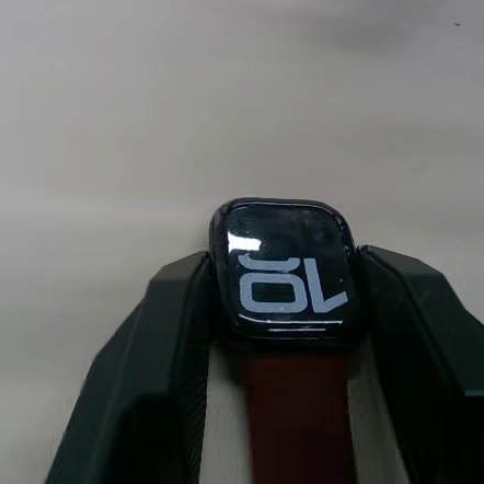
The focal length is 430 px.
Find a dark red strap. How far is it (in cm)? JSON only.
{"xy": [297, 393], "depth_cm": 8.5}
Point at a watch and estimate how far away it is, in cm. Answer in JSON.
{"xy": [290, 314], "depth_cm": 8.6}
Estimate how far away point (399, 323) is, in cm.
7.4
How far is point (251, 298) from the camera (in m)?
0.09
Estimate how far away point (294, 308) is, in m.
0.09
